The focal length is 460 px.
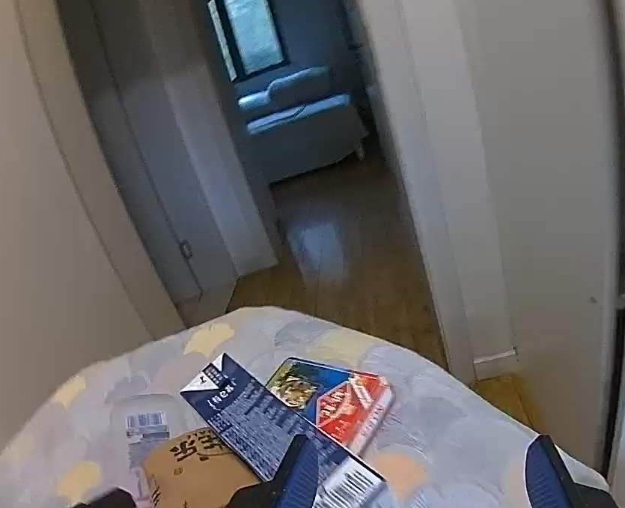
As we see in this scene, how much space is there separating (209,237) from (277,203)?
1.09 m

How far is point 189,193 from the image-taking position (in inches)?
92.13

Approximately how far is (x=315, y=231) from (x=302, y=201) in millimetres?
610

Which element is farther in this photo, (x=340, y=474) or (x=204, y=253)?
(x=204, y=253)

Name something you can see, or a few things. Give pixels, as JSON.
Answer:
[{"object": "open doorway", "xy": [277, 112]}]

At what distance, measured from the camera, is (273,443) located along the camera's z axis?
0.658 ft

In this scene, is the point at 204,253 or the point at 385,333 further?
the point at 204,253

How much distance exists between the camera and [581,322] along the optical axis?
0.57m

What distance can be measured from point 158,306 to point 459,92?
102.5 cm

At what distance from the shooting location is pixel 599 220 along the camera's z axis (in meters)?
0.45

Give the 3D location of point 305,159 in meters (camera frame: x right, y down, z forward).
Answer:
(-0.076, -0.774, 3.779)

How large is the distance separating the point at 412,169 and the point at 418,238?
17.1cm

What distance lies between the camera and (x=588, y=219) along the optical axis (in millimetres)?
476

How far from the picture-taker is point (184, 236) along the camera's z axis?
2.43 metres

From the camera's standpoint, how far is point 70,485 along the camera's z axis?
320 millimetres

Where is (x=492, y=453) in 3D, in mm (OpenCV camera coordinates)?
(93, 105, 215)

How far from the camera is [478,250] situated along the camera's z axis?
1.04 m

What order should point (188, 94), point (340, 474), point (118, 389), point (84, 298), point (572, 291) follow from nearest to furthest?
point (340, 474) → point (118, 389) → point (572, 291) → point (84, 298) → point (188, 94)
